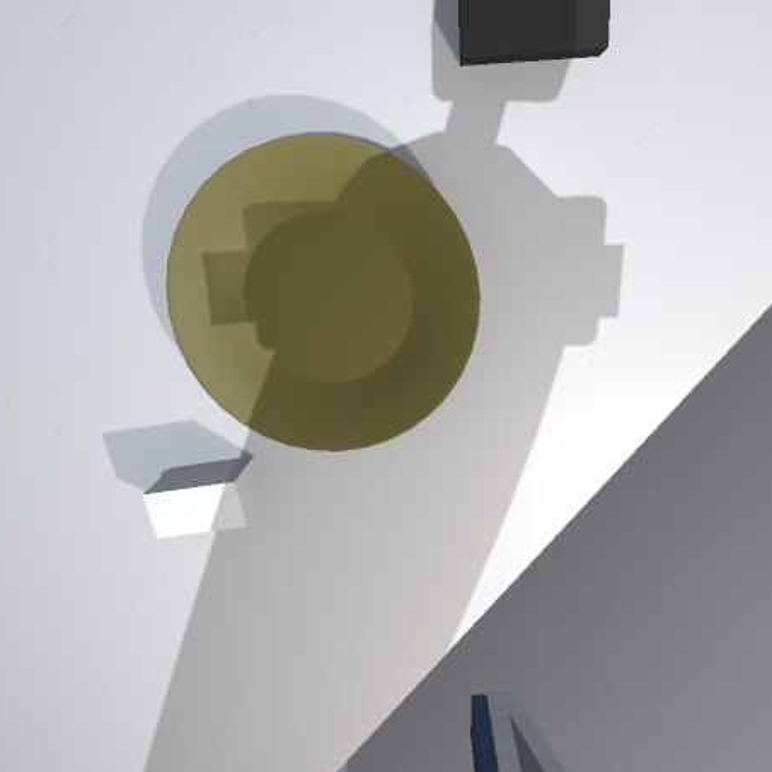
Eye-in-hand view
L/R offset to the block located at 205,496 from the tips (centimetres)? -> left 10.2 centimetres
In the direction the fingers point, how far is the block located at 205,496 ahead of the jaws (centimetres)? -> about 28.3 centimetres
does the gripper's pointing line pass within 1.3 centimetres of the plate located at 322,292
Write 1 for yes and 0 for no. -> 0
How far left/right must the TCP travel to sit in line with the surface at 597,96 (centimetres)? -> right 12.8 centimetres
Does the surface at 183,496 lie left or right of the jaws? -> left
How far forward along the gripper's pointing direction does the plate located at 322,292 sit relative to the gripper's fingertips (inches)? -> about 12.4 inches
